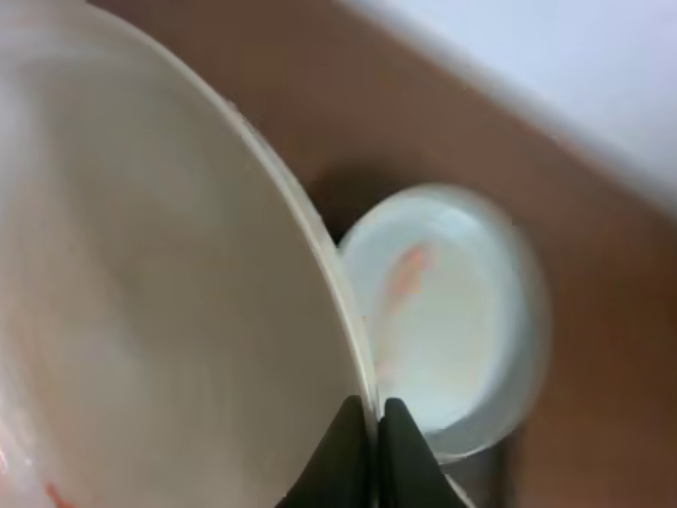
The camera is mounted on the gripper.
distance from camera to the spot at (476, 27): 0.44 meters
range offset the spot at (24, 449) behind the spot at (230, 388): 0.04 meters
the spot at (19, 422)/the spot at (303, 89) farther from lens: the spot at (303, 89)
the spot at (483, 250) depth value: 0.38 meters
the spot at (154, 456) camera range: 0.16 meters
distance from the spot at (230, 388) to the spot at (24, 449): 0.10 meters
